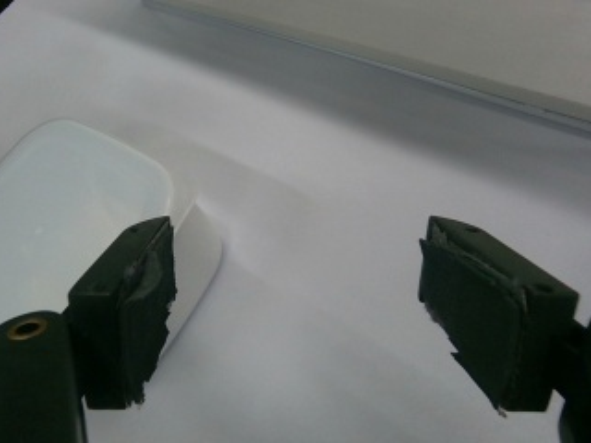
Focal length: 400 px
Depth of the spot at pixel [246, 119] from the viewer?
The camera is 0.26 m from the spot at pixel [246, 119].
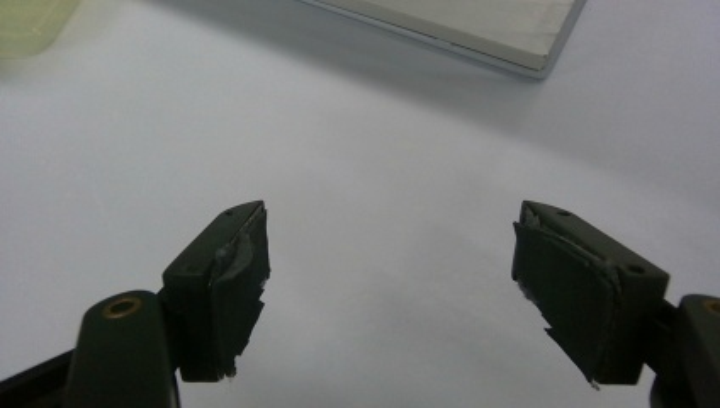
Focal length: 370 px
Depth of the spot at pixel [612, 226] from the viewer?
The camera is 0.16 m from the spot at pixel [612, 226].
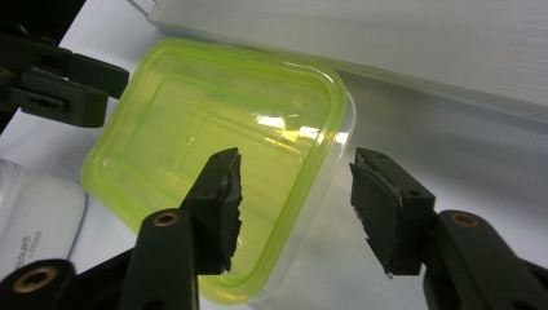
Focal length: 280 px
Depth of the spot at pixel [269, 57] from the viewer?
The camera is 0.19 m from the spot at pixel [269, 57].
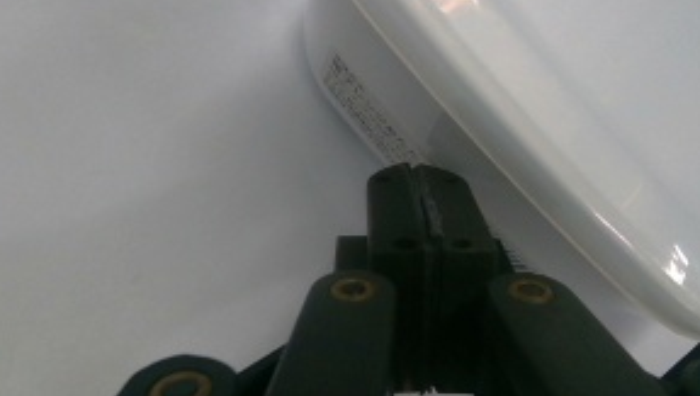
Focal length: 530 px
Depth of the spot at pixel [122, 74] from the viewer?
The camera is 0.14 m from the spot at pixel [122, 74].
